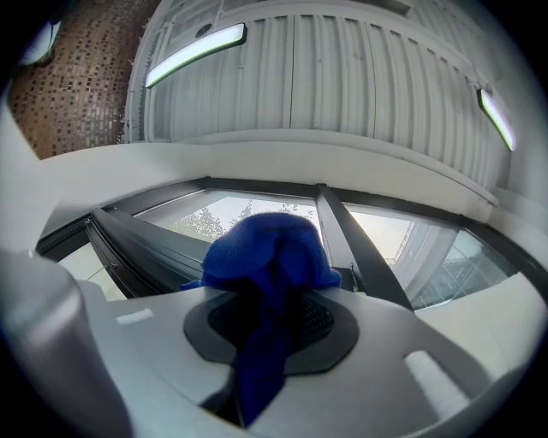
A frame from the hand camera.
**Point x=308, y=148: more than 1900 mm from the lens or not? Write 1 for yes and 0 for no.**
0

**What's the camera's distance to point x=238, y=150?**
around 925 mm

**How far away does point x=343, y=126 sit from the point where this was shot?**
around 876 mm

